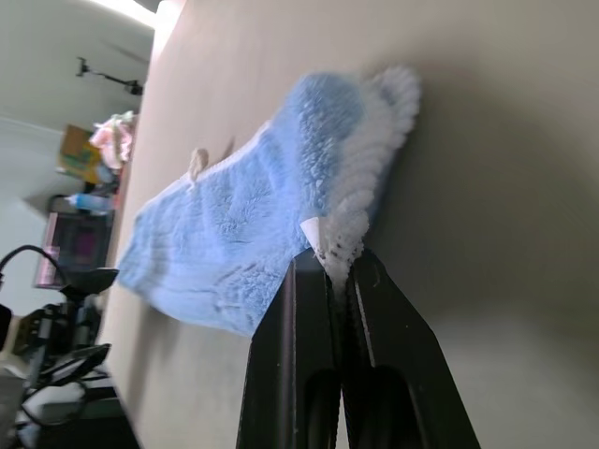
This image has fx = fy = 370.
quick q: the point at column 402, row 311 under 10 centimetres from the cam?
yes
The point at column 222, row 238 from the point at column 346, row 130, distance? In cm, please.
10.8 centimetres
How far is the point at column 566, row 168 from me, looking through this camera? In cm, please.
8.4 centimetres
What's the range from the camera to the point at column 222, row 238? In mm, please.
195 millimetres
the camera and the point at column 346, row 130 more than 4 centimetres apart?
yes
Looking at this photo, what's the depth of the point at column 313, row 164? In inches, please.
4.0 inches
